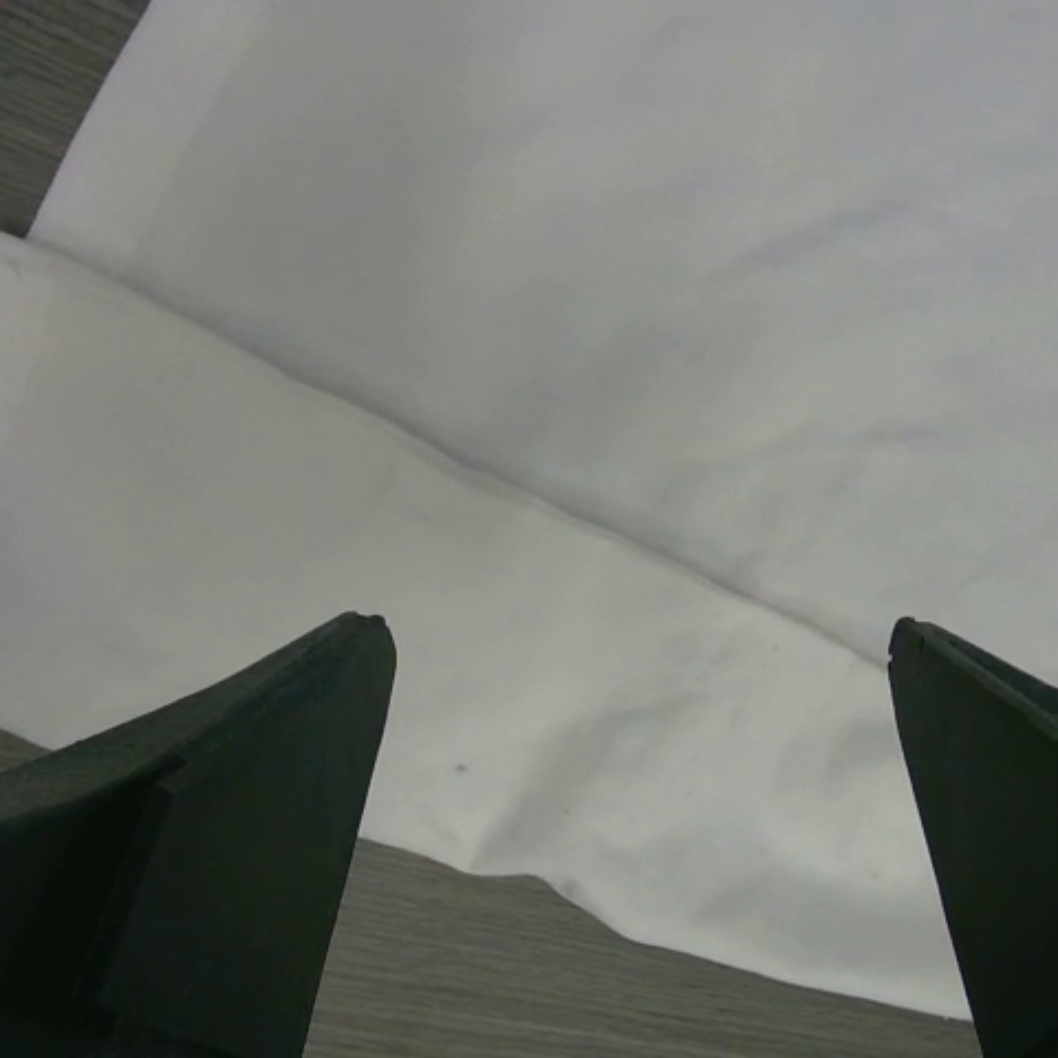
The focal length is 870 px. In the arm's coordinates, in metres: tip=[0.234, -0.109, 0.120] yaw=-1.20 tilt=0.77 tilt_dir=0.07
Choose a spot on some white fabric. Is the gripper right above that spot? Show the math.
White fabric: pixel (948, 314)
Going straight down, the gripper lands at: (539, 545)
Offset right in the image ≈ 0.129 m
Offset up in the image ≈ 0.070 m
Image right, in the arm's axes = (cos(yaw), sin(yaw)) = (cos(-1.20), sin(-1.20)) = (0.362, -0.932)
Image up, in the arm's axes = (-sin(yaw), cos(yaw)) = (0.932, 0.362)
Move = offset right × image right + offset up × image up = 0.129 × (0.362, -0.932) + 0.070 × (0.932, 0.362) = (0.112, -0.095) m
Goal = tip + move = (0.234, -0.109) + (0.112, -0.095) = (0.346, -0.204) m
Distance to move = √(0.112² + (-0.095)²) = 0.147 m
Lined up (within 0.02 m)? 0.147 ≥ 0.02, so no
